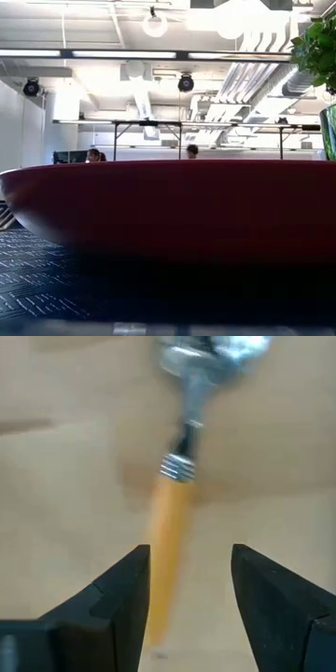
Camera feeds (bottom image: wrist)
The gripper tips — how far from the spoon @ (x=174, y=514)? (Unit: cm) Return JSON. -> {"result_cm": 3.4}
